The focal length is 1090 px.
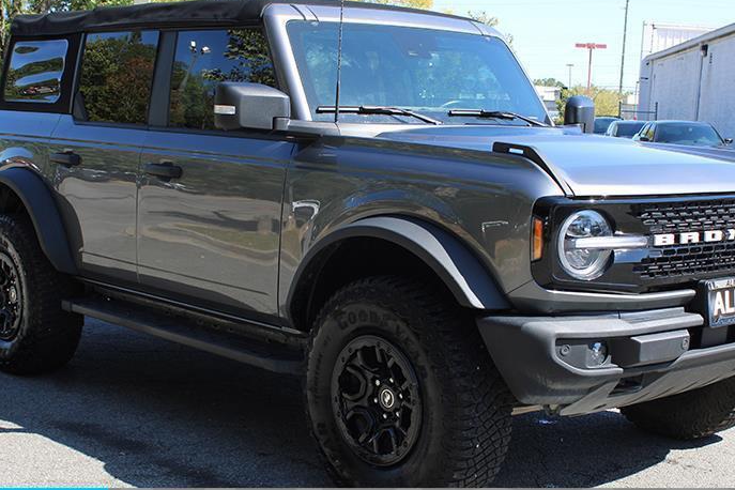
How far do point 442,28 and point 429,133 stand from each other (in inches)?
44.3

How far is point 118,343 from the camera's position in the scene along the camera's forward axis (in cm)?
736

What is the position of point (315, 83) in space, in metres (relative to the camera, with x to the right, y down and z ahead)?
(-0.23, -0.72, 4.86)

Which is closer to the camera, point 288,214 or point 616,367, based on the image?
point 616,367

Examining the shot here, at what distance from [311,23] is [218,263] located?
1187 millimetres

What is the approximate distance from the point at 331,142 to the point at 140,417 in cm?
197

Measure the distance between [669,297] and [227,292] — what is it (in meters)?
2.02

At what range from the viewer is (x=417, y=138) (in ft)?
14.7

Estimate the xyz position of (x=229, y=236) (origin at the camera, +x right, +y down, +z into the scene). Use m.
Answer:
(-0.62, -0.04, 4.90)

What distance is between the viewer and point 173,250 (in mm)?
5227

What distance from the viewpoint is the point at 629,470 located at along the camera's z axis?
4920 mm

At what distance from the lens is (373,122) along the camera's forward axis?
190 inches

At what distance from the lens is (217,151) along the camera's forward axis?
4991 millimetres

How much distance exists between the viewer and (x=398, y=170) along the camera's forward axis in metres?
4.20

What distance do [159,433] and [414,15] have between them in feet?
8.02

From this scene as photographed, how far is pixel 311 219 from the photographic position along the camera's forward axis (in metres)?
4.50

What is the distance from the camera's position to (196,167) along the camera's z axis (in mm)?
5076

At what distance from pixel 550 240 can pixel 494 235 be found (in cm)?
22

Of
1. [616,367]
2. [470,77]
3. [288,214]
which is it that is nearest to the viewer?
[616,367]

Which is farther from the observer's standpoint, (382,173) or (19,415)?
(19,415)

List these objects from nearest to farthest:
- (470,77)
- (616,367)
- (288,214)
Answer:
1. (616,367)
2. (288,214)
3. (470,77)

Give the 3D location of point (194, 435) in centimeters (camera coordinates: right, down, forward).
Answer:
(-84, 93, 529)

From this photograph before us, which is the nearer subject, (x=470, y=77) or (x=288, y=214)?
(x=288, y=214)
